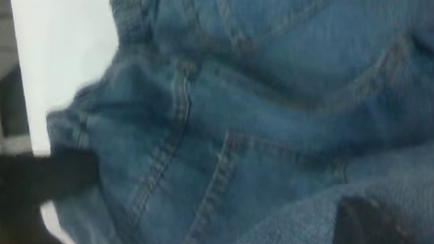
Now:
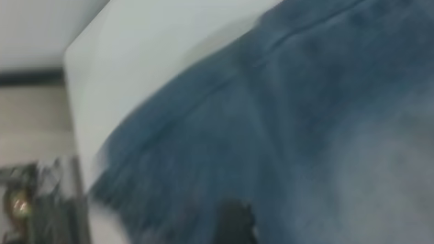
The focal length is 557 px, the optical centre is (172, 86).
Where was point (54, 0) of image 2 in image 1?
out of view
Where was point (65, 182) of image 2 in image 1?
out of view
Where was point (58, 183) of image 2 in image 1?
out of view
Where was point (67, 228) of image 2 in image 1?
out of view
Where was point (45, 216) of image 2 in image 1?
out of view
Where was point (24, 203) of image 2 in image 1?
out of view
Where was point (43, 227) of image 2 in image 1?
out of view
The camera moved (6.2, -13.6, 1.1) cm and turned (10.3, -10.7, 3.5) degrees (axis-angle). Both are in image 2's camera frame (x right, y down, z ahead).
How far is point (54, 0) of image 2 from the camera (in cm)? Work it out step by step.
In image 1: out of view, so can't triangulate
Depth ≈ 62.3 cm
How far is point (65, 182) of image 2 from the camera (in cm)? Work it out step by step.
In image 1: out of view, so can't triangulate
Depth ≈ 181.8 cm
